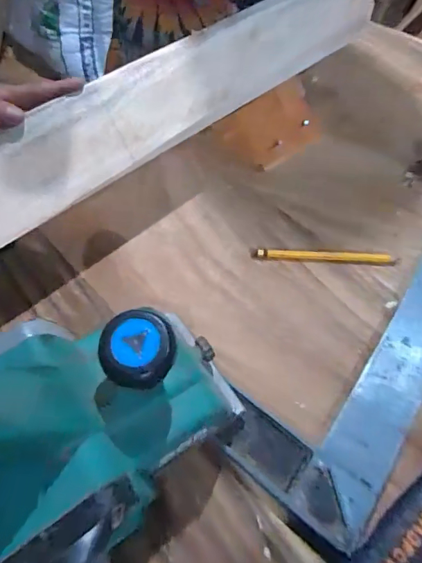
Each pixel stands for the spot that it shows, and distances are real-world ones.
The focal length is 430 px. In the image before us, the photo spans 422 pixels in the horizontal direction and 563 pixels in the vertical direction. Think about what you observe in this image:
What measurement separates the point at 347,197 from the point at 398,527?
11.99 inches

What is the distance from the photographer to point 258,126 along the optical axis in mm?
501

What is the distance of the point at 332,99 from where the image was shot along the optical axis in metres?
0.61

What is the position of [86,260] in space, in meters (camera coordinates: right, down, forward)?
(-0.134, -0.029, 0.438)

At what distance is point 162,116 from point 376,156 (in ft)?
0.91

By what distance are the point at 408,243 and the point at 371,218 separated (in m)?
0.04

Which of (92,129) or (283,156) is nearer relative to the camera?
(92,129)

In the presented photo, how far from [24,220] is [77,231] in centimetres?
9.4

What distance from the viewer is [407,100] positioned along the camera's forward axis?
591 millimetres

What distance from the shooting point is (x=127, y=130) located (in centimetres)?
39.4

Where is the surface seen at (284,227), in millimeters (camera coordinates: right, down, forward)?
(72, -67, 469)

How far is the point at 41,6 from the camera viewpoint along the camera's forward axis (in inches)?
64.27

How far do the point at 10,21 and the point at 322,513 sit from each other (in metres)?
2.30

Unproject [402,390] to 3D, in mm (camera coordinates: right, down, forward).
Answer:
(143, 75, 388)

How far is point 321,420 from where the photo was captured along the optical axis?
37.9 centimetres

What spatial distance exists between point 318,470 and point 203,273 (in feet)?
0.60

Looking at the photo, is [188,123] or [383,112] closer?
[188,123]

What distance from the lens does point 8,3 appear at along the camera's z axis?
173.0 centimetres

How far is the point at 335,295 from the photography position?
1.419 ft

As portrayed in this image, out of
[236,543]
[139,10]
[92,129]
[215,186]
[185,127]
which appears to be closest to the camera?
[236,543]

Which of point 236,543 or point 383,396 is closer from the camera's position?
point 236,543

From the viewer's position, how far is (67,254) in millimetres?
438

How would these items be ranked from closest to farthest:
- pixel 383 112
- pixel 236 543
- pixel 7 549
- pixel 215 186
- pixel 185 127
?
1. pixel 7 549
2. pixel 236 543
3. pixel 185 127
4. pixel 215 186
5. pixel 383 112
